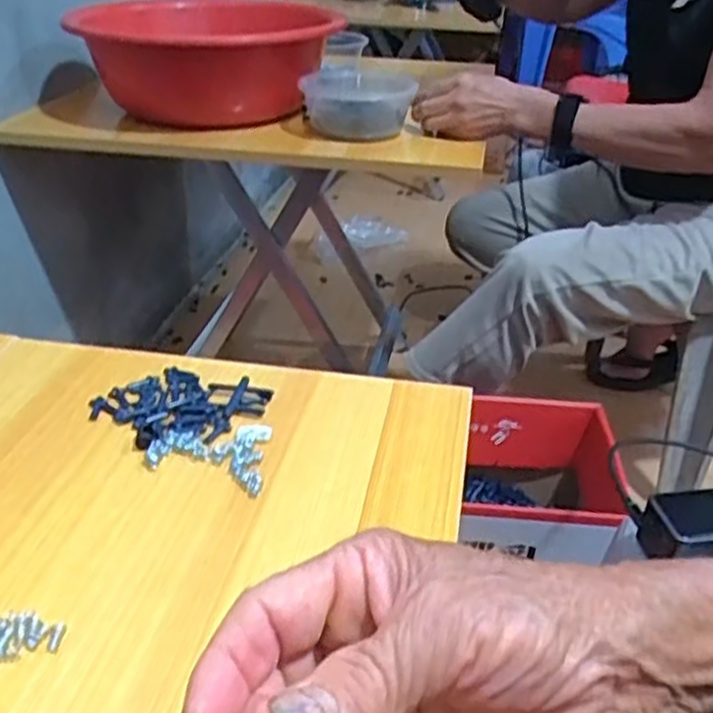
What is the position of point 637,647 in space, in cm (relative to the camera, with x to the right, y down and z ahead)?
(8.3, 8.6, 22.3)

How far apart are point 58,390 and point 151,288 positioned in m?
1.052

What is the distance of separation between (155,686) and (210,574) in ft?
0.197

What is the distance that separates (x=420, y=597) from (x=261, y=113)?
85.9 centimetres

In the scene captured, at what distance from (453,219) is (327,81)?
1.147ft

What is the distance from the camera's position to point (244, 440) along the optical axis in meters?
0.410

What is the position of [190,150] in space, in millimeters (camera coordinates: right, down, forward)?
(-190, -236, 875)

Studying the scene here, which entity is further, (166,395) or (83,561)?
(166,395)

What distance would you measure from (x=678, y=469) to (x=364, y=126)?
0.648m

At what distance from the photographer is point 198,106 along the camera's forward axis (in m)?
0.950

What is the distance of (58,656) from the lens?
0.296m

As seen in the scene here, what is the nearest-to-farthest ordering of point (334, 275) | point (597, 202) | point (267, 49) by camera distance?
point (267, 49)
point (597, 202)
point (334, 275)

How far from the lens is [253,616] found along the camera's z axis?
22.0 centimetres

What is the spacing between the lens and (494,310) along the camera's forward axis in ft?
2.891

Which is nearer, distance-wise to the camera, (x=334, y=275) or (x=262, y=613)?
(x=262, y=613)

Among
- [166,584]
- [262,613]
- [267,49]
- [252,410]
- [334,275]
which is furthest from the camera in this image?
[334,275]

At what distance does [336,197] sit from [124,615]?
184.9cm

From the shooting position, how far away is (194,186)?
1.534 meters

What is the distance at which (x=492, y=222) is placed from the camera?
1.185 meters

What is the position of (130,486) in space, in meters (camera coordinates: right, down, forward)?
(-0.114, 0.066, 0.386)

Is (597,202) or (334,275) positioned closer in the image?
(597,202)

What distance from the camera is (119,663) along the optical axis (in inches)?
11.56

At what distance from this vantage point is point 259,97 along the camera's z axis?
951 millimetres
